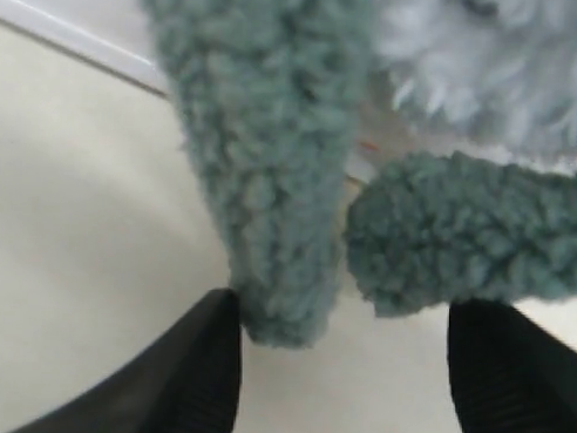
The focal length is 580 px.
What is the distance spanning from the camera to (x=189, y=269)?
0.492ft

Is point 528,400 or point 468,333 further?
point 468,333

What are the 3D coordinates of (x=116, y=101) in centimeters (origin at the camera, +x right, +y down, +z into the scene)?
(-4.2, -2.8, 14.3)

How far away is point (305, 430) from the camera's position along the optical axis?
159 mm

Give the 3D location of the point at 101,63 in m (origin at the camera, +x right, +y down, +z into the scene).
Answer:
(-0.045, -0.037, 0.142)

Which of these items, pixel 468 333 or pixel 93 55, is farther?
pixel 93 55

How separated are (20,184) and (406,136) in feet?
0.316

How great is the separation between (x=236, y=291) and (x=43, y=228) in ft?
0.203

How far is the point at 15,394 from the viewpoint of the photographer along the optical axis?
0.487ft

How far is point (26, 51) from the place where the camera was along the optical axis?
139mm

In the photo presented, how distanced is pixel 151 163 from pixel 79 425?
0.085m

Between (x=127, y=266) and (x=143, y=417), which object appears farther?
(x=127, y=266)

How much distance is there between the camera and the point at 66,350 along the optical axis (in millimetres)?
149

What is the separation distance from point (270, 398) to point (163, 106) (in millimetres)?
81

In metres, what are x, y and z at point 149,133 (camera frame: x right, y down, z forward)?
(-0.034, -0.021, 0.145)

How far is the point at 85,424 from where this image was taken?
71 mm

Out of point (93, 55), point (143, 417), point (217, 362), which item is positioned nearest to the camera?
point (143, 417)

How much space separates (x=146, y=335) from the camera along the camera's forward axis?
151 millimetres

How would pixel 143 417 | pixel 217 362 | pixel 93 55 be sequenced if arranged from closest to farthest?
pixel 143 417, pixel 217 362, pixel 93 55

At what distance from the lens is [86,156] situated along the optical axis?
14.4cm

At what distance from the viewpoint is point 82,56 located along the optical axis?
0.462 ft

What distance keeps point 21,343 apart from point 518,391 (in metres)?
0.117
